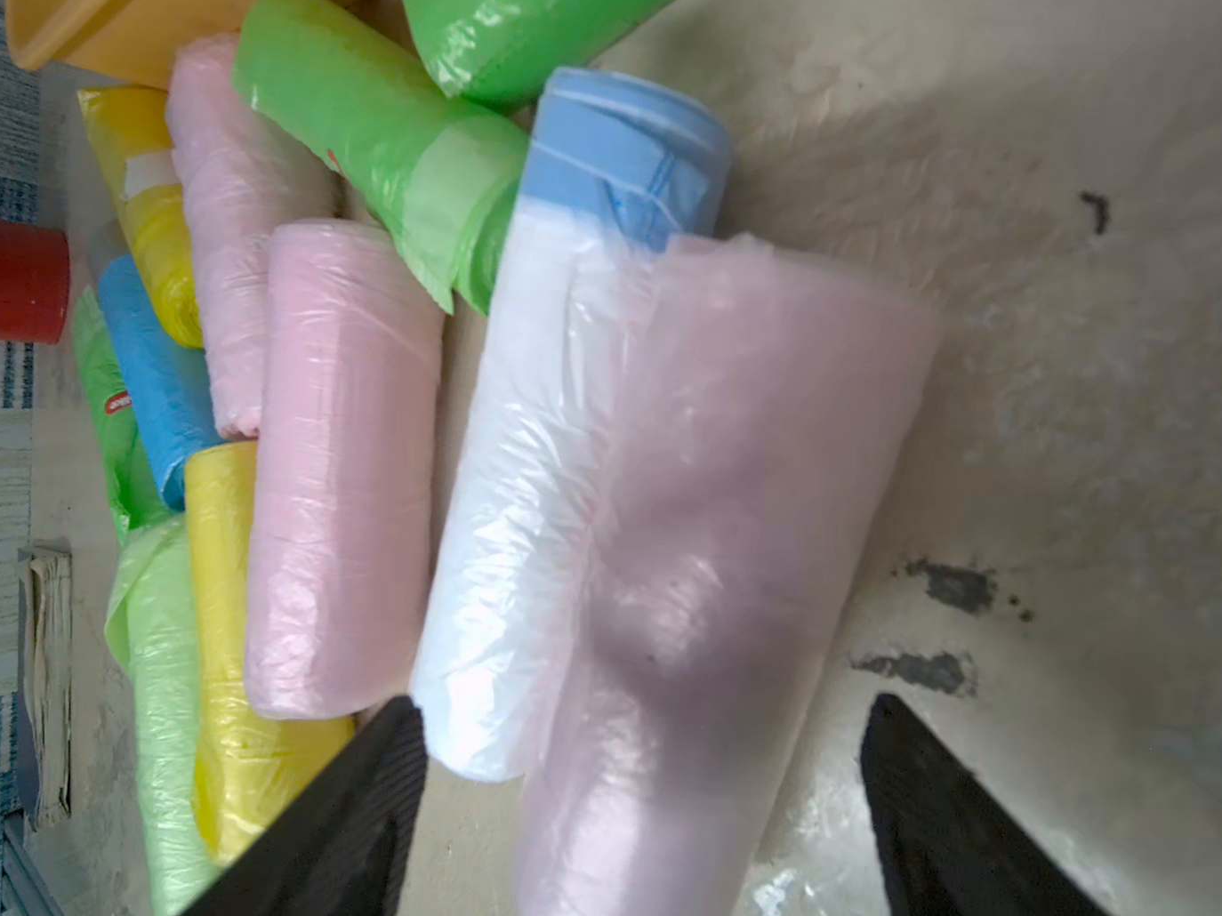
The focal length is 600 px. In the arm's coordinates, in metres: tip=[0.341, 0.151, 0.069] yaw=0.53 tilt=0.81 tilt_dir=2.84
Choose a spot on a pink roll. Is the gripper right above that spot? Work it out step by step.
Pink roll: pixel (719, 515)
Where the gripper would land: (669, 725)
Gap right in the picture: about 0.012 m
Gap up in the picture: about 0.034 m
Picture right, in the arm's axes = (cos(yaw), sin(yaw)) = (cos(0.53), sin(0.53)) = (0.863, 0.506)
Picture up, in the arm's axes = (-sin(yaw), cos(yaw)) = (-0.506, 0.863)
Move = gap right * picture right + gap up * picture up = 0.012 * (0.863, 0.506) + 0.034 * (-0.506, 0.863) = (-0.007, 0.035) m
New position = tip + move = (0.341, 0.151) + (-0.007, 0.035) = (0.334, 0.186) m
Distance to move = sqrt((-0.007)^2 + 0.035^2) = 0.036 m
Lined up (within 0.02 m)? 0.036 >= 0.02, so no
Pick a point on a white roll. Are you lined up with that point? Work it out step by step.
White roll: pixel (516, 470)
Where the gripper would land: (669, 725)
Gap right in the picture: about -0.040 m
Gap up in the picture: about 0.039 m
Picture right, in the arm's axes = (cos(yaw), sin(yaw)) = (cos(0.53), sin(0.53)) = (0.863, 0.506)
Picture up, in the arm's axes = (-sin(yaw), cos(yaw)) = (-0.506, 0.863)
Move = gap right * picture right + gap up * picture up = -0.040 * (0.863, 0.506) + 0.039 * (-0.506, 0.863) = (-0.054, 0.013) m
New position = tip + move = (0.341, 0.151) + (-0.054, 0.013) = (0.287, 0.164) m
Distance to move = sqrt((-0.054)^2 + 0.013^2) = 0.056 m
Lined up (within 0.02 m)? 0.056 >= 0.02, so no
